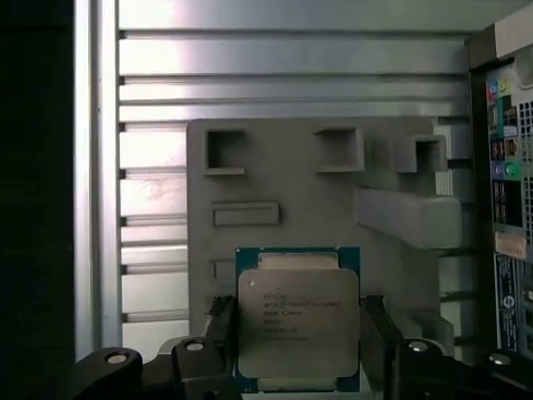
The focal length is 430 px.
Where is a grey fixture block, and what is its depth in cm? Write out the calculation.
Pixel: (426, 222)
Edges: (406, 241), (410, 193)
Span in pixels = √((410 - 406)² + (241 - 193)²) = 48 px
True span ≈ 2.8 cm
Depth = focal length × true span / span in pixels = 430 × 2.8 / 48 = 25.1 cm
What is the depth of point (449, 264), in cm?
38.7
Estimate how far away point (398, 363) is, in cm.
10.4
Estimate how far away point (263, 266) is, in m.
0.154
